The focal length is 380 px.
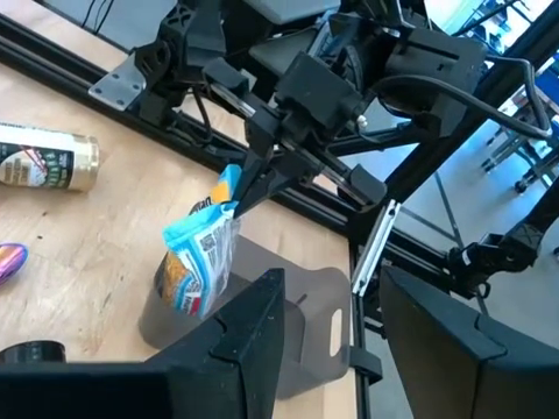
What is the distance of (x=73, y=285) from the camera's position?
1.168 feet

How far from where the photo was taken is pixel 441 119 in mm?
286

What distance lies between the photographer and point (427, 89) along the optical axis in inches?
11.02

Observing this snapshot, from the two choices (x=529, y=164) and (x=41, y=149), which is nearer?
(x=41, y=149)

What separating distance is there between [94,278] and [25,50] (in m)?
0.36

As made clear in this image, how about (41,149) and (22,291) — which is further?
(41,149)

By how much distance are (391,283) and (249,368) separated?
1.82 inches

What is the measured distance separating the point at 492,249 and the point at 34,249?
656 millimetres

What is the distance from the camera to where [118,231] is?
41.8 centimetres

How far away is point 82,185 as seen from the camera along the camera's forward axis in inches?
15.94

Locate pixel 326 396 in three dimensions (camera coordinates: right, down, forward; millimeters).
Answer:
(53, 207, 412)

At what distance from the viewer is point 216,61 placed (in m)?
0.31

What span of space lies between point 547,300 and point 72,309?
142.15 inches

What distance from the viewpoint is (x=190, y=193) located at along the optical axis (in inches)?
20.21

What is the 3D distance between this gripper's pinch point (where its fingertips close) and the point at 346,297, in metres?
0.34

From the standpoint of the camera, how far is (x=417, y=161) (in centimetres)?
53.2

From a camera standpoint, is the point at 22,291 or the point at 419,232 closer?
the point at 22,291

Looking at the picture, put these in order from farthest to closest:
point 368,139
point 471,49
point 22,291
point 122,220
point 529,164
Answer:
point 529,164 → point 368,139 → point 122,220 → point 22,291 → point 471,49

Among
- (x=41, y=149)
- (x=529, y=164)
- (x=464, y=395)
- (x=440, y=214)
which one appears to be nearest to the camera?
(x=464, y=395)

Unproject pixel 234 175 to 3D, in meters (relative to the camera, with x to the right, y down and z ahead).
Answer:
(-0.039, -0.030, 0.335)

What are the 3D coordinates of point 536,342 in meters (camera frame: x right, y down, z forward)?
(0.043, 0.022, 0.061)

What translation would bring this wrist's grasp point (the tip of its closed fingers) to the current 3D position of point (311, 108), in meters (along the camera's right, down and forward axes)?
(0.008, -0.091, 0.156)

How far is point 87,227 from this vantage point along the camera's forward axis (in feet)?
1.32

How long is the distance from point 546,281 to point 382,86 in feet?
12.50

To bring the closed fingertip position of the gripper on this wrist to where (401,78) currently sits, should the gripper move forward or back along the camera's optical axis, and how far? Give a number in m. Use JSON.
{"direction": "forward", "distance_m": 0.177}

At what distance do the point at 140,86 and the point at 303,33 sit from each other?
544mm

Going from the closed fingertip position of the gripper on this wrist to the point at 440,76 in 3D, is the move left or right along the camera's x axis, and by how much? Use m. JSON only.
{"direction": "right", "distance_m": 0.106}
